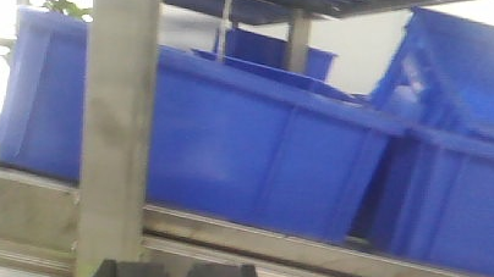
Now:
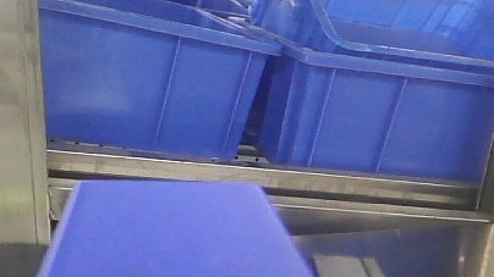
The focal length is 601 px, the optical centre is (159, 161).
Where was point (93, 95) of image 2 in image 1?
[198, 158]
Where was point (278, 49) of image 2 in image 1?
[402, 129]
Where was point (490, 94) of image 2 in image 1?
out of view
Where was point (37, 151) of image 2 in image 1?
[134, 203]
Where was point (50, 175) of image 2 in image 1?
[144, 231]
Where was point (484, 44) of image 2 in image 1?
out of view
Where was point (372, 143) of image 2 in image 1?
out of view
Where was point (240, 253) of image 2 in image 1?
moved
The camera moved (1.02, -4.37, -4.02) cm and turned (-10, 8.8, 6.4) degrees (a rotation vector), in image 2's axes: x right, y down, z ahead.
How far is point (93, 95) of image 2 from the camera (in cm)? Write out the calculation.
In image 1: (198, 158)
Lens distortion: small
Corrected for the turn = (198, 158) rotated by (10, -8.8, -6.4) degrees = (99, 53)
Disparity in y = 53 - 95 = -42 px
Pixels from centre = 53 - 161 = -108 px
Depth = (focal length * move down - pixels from centre * move ahead) / disparity = (601 * (-4.37) - (-108) * (-4.02)) / (-42) = (-2626.37 - 434.16) / (-42) = -3060.53 / (-42) = 72.9 cm
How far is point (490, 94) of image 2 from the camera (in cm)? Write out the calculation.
In image 1: out of view, so can't triangulate
Depth ≈ 78.1 cm
